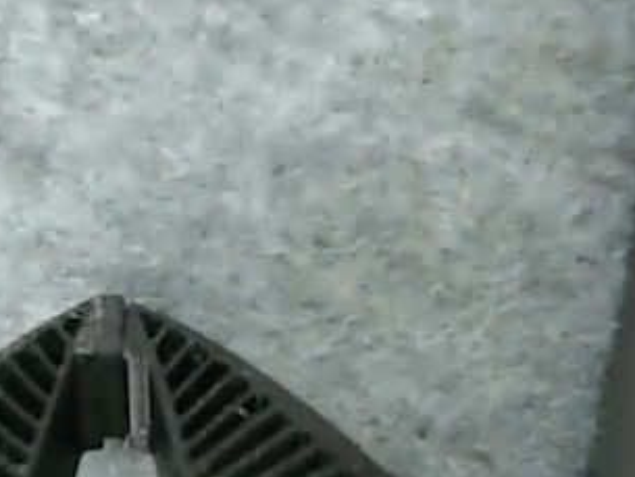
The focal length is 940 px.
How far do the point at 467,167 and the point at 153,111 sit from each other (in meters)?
0.04

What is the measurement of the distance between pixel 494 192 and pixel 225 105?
38 millimetres

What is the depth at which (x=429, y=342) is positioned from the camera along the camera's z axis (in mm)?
133

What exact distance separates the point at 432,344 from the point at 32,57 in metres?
0.07

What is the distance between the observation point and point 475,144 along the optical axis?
12.9cm

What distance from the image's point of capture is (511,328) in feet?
0.44

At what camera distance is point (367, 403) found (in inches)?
5.24

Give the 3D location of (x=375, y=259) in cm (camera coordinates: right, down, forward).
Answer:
(0.8, 0.3, 12.9)

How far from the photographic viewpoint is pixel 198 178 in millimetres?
123

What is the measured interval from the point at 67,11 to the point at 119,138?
1.8 centimetres

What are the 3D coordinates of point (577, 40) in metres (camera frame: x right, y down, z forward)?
(0.033, -0.026, 0.128)

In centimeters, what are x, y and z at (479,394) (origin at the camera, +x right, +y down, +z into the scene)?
(2.2, 2.1, 13.6)

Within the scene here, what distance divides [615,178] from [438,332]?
3.1 centimetres

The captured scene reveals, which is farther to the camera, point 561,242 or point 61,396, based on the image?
point 561,242

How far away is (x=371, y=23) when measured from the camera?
12.3 centimetres

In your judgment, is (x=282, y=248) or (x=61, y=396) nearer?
(x=61, y=396)

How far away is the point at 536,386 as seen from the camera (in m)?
0.14

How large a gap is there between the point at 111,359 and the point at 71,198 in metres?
0.02

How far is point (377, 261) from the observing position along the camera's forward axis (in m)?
0.13

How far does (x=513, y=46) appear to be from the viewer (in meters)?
0.13
